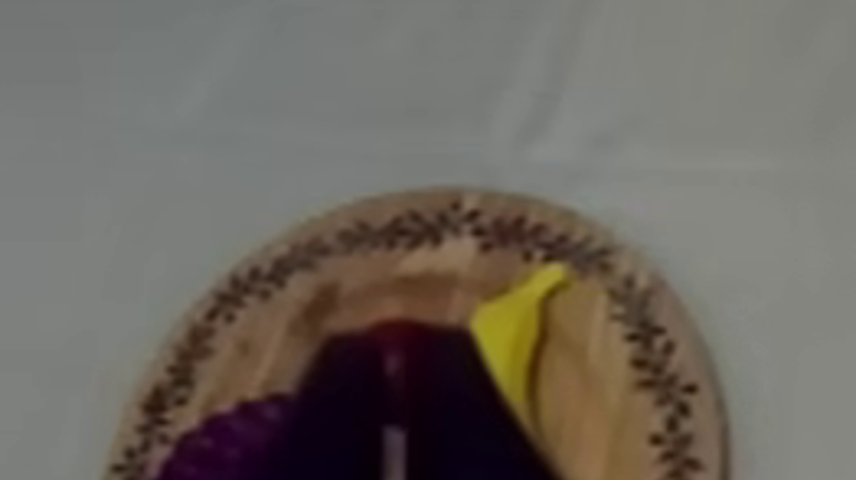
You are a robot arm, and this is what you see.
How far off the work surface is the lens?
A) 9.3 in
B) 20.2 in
B
